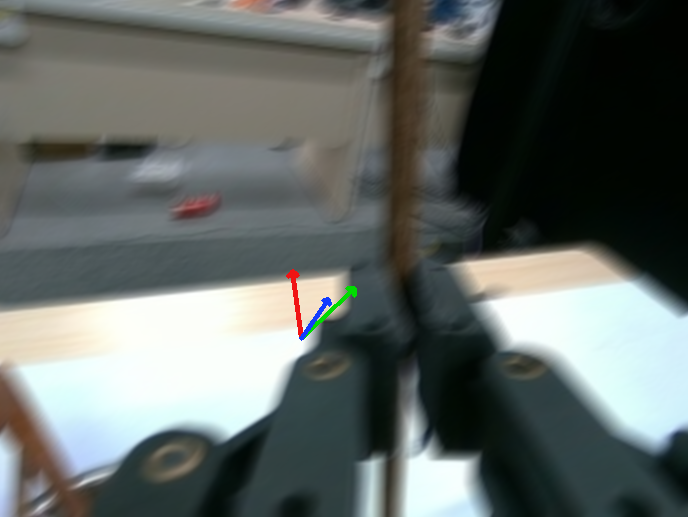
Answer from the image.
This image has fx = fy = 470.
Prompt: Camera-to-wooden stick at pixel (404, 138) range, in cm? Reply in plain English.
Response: The wooden stick at pixel (404, 138) sits about 9 centimeters away.

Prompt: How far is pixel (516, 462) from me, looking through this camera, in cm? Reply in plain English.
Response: Roughly 6 centimeters.

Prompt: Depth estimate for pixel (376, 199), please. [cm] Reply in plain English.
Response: Close to 216 centimeters.

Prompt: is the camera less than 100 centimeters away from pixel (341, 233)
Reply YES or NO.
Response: NO.

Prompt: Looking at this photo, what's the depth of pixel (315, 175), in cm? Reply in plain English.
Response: The depth is 215 centimeters.

